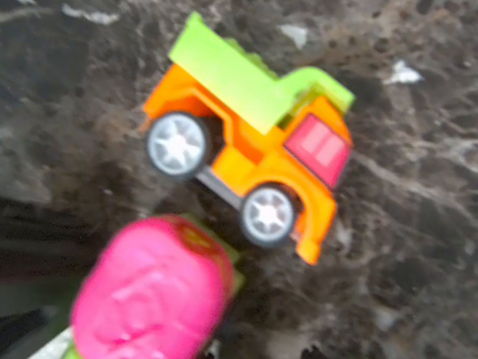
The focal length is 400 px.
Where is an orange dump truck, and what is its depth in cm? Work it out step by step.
Location: (281, 147)
Edge pixels: (151, 94), (338, 180)
Apparent size = √((338 − 151)² + (180 − 94)²) = 206 px
True size ≈ 4.3 cm
Depth = focal length × true size ÷ apparent size = 400 × 4.3 ÷ 206 = 8.3 cm
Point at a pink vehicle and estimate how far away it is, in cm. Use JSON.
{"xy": [164, 281], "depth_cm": 7.2}
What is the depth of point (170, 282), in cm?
7.2
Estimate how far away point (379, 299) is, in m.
0.099
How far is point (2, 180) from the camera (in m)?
0.117
